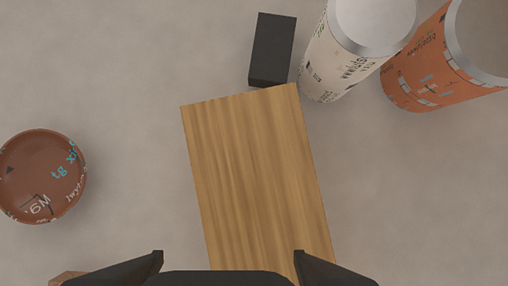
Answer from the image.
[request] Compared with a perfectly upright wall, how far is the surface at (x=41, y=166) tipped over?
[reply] 90°.
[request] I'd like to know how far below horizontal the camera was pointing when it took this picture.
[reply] 86°.
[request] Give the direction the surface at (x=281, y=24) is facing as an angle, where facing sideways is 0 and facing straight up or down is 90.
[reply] 90°.
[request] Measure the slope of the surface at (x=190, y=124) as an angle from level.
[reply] 0°.
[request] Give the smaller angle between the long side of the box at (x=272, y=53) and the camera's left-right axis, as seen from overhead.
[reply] 81°.
